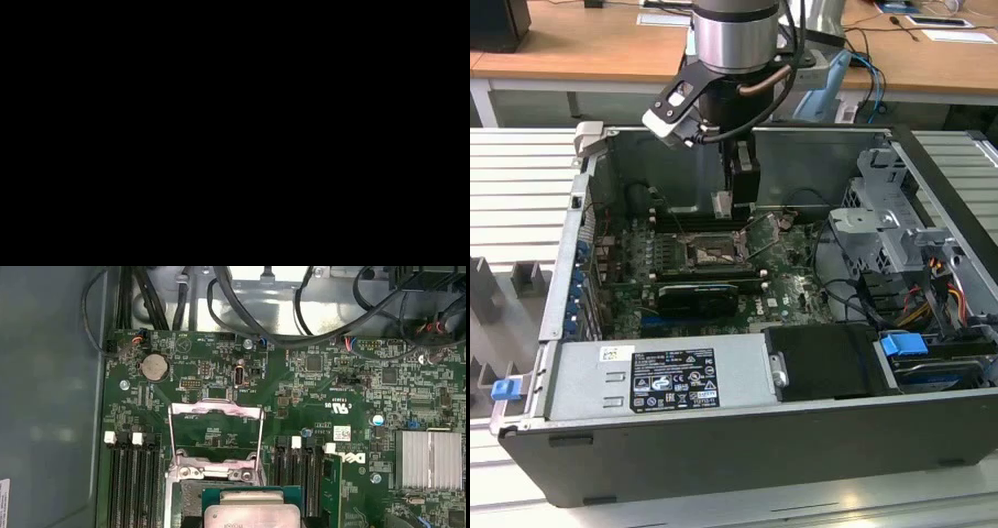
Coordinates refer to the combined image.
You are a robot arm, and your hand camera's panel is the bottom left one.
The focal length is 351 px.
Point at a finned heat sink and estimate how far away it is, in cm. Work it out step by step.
Pixel: (427, 459)
Edge pixels: (395, 460), (462, 460)
Size in pixels = 462 − 395 = 67 px
Actual size ≈ 4.7 cm
Distance = focal length × actual size ÷ size in pixels = 351 × 4.7 ÷ 67 = 24.6 cm
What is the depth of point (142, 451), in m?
0.263
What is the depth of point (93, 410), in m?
0.260
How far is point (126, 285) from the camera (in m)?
0.290
